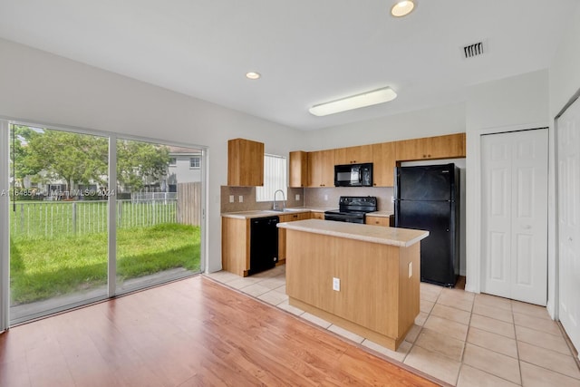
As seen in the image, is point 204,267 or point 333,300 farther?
point 204,267

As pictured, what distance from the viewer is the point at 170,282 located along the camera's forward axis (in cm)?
357

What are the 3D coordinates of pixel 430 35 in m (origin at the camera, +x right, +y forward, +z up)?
(1.25, 2.22, 1.40)

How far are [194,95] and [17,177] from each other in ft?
7.21

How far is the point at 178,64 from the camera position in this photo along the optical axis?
9.13 feet

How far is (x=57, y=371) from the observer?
1829 mm

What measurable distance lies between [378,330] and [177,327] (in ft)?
6.15

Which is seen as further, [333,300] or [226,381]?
[333,300]

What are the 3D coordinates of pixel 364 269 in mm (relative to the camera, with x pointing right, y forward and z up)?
(668, 2225, -680)

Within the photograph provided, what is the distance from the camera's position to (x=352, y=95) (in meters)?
3.65

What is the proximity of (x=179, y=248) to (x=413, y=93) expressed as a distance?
4152 millimetres

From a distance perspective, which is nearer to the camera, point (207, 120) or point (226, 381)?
point (226, 381)

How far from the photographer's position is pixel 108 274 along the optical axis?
304 centimetres

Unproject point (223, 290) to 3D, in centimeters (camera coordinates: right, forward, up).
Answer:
(-89, 332, -129)

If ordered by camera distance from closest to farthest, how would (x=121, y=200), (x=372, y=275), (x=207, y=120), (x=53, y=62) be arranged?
(x=372, y=275)
(x=53, y=62)
(x=121, y=200)
(x=207, y=120)

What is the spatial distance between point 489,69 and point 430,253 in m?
2.37

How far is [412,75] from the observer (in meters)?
2.99

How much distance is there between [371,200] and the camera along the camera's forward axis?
4.82 m

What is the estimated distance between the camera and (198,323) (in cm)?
249

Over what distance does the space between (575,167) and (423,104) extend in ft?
7.59

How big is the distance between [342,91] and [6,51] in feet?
11.8

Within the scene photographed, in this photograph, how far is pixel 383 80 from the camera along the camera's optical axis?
3.12 meters

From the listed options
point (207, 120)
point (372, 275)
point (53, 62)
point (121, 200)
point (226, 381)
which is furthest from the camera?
point (207, 120)
